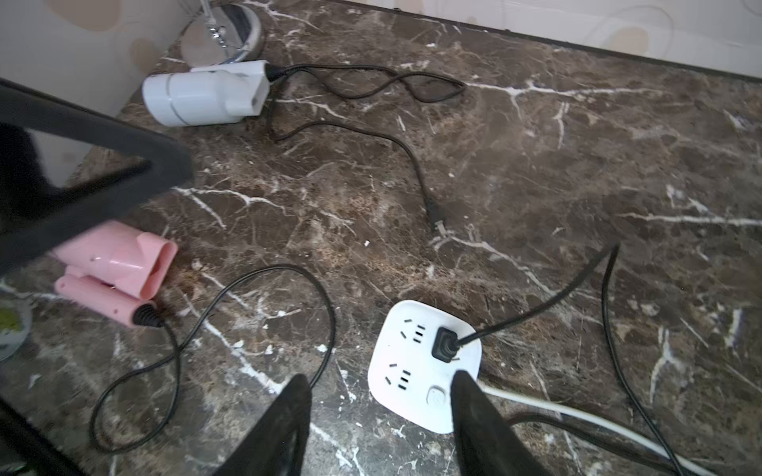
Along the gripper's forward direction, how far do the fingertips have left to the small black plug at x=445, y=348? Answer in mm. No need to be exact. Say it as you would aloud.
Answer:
One hundred seventeen millimetres.
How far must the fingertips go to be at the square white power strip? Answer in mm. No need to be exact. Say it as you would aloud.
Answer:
One hundred seventy-eight millimetres.
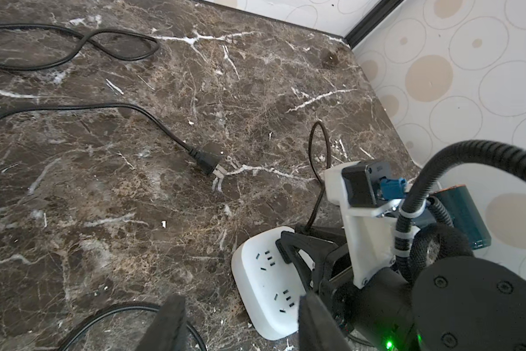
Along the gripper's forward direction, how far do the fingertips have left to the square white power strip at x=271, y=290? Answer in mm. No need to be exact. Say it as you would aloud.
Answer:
One hundred fifty millimetres.
